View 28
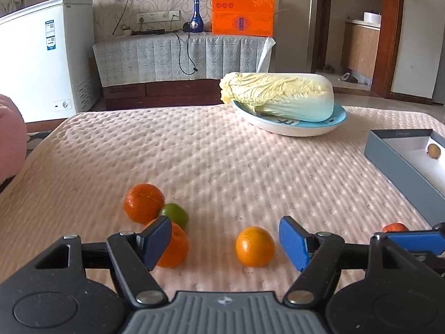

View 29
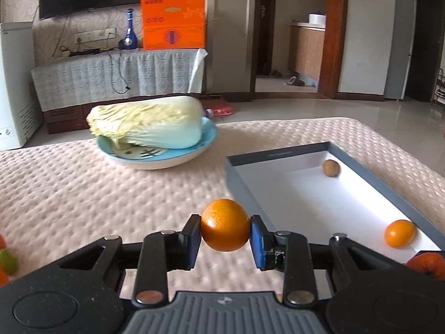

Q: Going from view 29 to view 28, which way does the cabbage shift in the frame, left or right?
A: right
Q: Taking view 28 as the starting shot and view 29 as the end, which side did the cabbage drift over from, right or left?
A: right
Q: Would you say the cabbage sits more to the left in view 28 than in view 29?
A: no
